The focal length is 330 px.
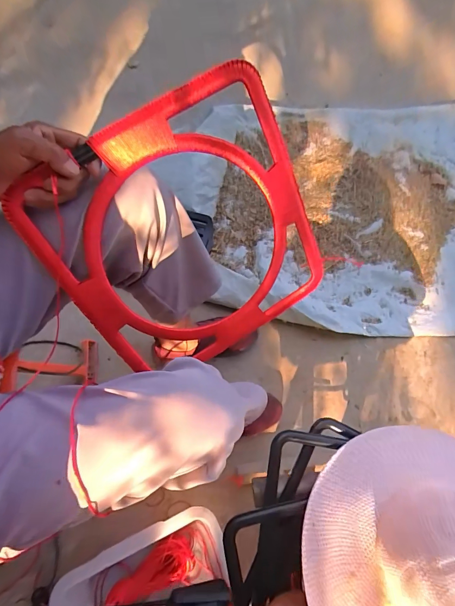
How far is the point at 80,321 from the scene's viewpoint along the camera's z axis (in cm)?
80.7

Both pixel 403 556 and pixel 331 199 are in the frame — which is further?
pixel 331 199

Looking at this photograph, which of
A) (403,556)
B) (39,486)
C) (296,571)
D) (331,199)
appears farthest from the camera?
(331,199)

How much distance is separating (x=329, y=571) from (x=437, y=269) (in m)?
0.795

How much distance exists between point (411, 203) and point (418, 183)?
0.256 ft

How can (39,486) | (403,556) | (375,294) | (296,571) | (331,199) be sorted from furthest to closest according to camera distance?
(331,199) → (375,294) → (296,571) → (403,556) → (39,486)

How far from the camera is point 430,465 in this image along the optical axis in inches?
17.10

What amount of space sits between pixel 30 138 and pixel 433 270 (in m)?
0.941

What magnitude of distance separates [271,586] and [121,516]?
384mm

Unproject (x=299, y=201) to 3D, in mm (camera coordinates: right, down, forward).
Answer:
(99, -139, 465)

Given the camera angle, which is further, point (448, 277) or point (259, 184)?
point (448, 277)

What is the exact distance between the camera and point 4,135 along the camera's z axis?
1.099 feet

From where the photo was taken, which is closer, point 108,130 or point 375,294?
point 108,130

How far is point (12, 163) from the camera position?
1.129 ft

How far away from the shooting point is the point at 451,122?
1.081m

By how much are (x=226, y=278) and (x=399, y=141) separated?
0.769 metres

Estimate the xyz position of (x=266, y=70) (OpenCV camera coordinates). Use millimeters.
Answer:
(150, -883, 1299)

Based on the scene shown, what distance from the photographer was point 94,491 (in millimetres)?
288

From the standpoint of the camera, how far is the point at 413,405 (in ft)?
2.517

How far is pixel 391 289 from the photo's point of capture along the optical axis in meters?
0.878

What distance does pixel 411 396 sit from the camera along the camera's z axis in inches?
30.70

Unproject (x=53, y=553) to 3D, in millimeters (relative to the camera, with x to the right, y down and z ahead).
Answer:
(-357, 515, 669)

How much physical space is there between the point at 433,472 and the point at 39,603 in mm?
726
